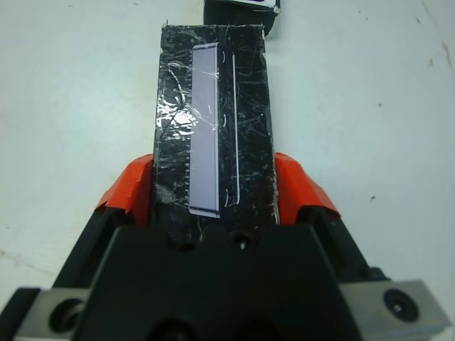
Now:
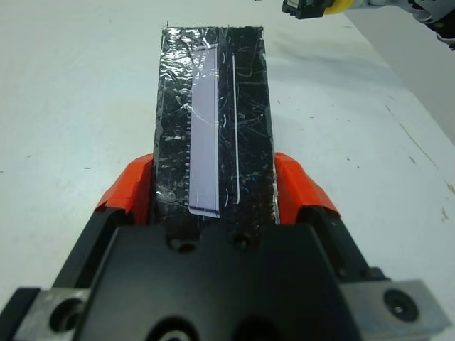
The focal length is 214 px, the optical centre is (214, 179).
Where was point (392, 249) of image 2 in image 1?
[379, 74]
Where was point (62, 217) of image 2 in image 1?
[127, 32]
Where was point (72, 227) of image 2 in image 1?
[136, 39]
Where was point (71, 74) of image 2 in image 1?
out of view
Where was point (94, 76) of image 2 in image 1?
out of view
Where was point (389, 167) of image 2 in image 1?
[398, 18]
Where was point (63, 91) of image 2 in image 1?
out of view
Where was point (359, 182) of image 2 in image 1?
[367, 27]
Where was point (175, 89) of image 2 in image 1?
moved
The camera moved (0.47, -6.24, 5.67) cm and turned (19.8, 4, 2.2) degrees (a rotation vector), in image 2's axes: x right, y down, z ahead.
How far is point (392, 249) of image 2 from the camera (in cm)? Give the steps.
Same point in image 1: (379, 74)
Lens distortion: small
Corrected for the turn = (379, 74) rotated by (-19.8, -4, -2.2) degrees = (340, 153)
Parallax in y = 153 - 249 = -96 px
Pixels from centre = 153 - 179 = -26 px
Depth = (focal length × move down - pixels from centre × move ahead) / parallax = (214 × (-6.24) - (-26) × 5.67) / (-96) = (-1335.36 - (-147.42)) / (-96) = -1187.94 / (-96) = 12.4 cm
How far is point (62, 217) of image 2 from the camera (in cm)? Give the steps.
Same point in image 1: (127, 32)
Lens distortion: small
Corrected for the turn = (127, 32) rotated by (-19.8, -4, -2.2) degrees = (120, 123)
Parallax in y = 123 - 217 = -94 px
Pixels from centre = 123 - 179 = -56 px
Depth = (focal length × move down - pixels from centre × move ahead) / parallax = (214 × (-6.24) - (-56) × 5.67) / (-94) = (-1335.36 - (-317.52)) / (-94) = -1017.84 / (-94) = 10.8 cm
